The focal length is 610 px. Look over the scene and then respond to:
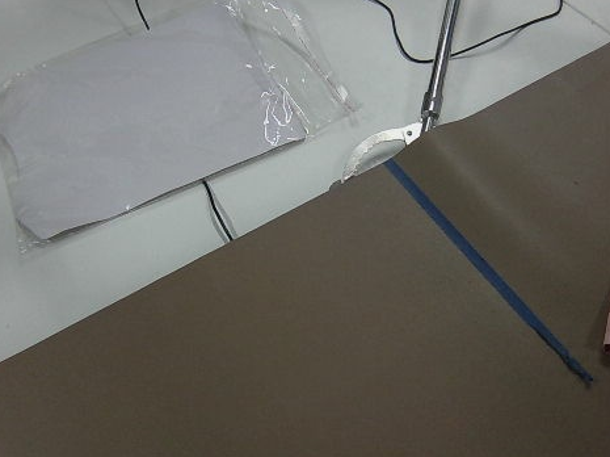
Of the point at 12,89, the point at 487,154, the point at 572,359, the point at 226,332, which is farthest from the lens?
the point at 12,89

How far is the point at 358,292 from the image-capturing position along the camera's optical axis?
491 mm

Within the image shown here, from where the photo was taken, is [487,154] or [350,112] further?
[350,112]

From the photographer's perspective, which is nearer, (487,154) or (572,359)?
(572,359)

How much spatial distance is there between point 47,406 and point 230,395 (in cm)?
13.9

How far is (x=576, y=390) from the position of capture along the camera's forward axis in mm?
430

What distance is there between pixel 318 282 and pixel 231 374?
0.330ft

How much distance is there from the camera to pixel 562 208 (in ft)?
1.69

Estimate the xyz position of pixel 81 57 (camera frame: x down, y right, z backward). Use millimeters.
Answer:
(-234, -304, -842)

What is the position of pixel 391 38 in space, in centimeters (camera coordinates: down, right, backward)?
(-25.4, 11.6, -81.8)

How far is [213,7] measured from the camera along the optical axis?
0.87m

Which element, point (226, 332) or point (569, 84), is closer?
point (226, 332)

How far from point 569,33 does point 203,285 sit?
59.6 centimetres

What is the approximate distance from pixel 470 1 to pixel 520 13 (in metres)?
0.07

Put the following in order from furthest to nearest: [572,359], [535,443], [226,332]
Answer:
[226,332] > [572,359] > [535,443]

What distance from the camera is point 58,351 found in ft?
1.60

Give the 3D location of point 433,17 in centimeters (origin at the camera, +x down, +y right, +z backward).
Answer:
(-28.9, 17.6, -83.4)

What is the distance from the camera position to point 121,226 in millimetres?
682

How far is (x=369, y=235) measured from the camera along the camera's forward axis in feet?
1.71

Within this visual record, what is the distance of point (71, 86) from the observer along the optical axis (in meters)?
0.81

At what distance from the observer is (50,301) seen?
63.6 cm

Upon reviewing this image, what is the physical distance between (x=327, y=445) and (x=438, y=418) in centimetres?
8.1

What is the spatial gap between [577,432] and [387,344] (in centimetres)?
14.4
